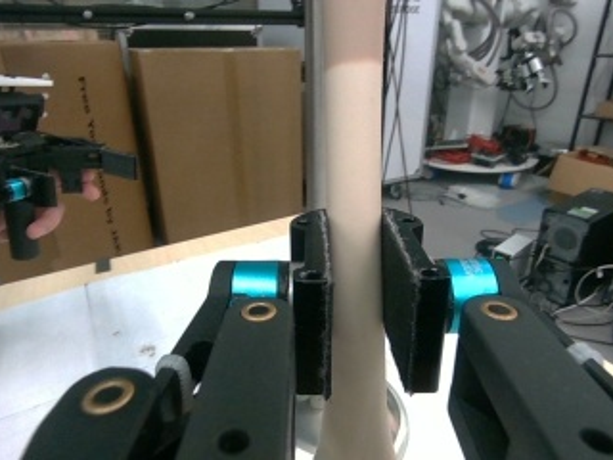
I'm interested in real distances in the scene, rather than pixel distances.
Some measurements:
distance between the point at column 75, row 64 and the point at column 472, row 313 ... 169.9 centimeters
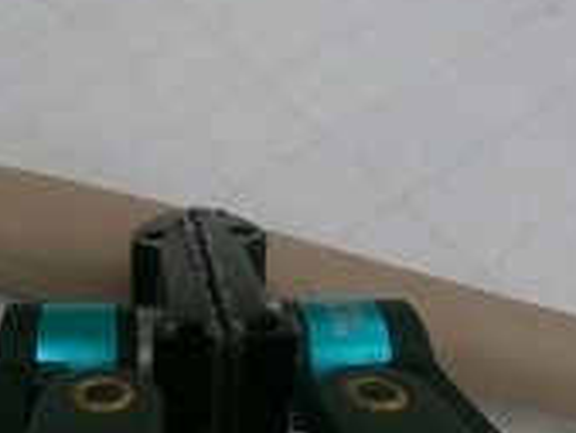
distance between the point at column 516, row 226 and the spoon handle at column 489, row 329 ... 5.1 centimeters
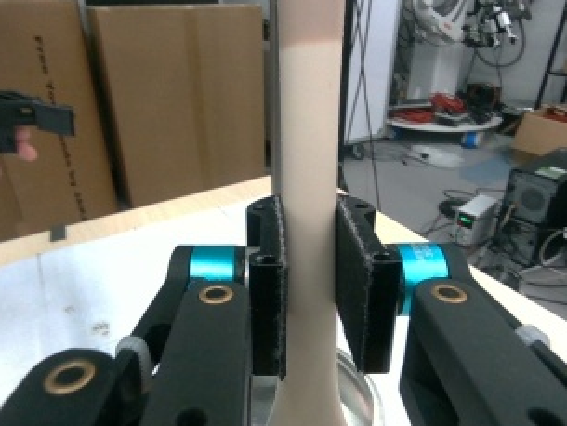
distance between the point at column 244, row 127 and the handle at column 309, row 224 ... 202.9 centimeters
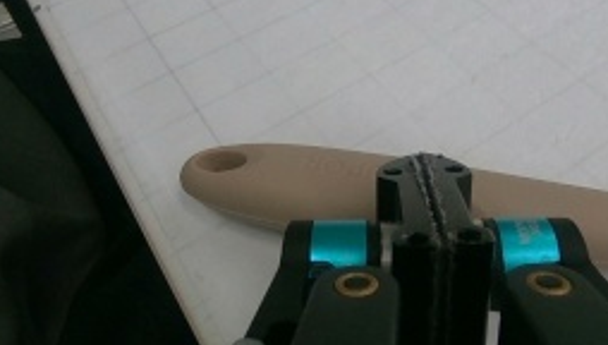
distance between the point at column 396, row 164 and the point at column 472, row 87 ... 6.4 centimeters
